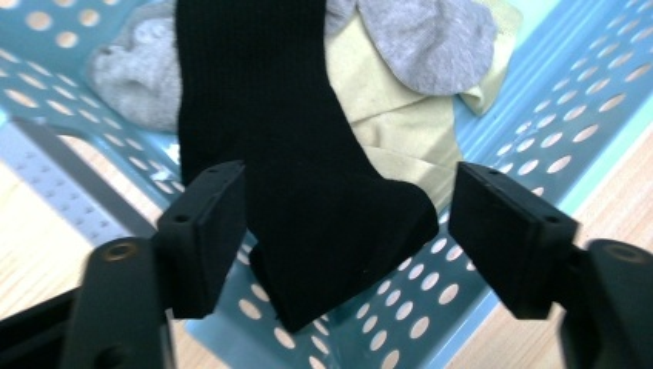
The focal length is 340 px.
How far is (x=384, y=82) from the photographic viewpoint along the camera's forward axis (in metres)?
0.180

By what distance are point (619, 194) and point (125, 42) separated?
28.3 cm

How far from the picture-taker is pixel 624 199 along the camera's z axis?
191mm

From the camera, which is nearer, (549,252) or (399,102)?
(549,252)

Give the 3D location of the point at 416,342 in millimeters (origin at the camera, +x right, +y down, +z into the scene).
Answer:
(29, 52, 109)

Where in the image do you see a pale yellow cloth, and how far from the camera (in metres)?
(393, 128), 0.179 metres

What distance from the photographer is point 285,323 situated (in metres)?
0.123

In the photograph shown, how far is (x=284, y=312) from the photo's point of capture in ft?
0.416

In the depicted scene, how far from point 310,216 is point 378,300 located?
5.0 cm

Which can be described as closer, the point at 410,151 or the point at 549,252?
the point at 549,252

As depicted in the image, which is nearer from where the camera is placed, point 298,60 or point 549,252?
point 549,252

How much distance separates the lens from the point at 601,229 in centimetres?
18.9

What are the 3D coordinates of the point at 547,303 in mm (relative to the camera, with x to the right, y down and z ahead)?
(51, 27, 76)

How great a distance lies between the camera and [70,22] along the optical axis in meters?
0.156

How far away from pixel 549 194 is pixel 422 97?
0.086m

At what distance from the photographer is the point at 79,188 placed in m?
0.098

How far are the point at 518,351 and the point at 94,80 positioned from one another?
0.264 meters

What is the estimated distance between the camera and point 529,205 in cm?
7.7
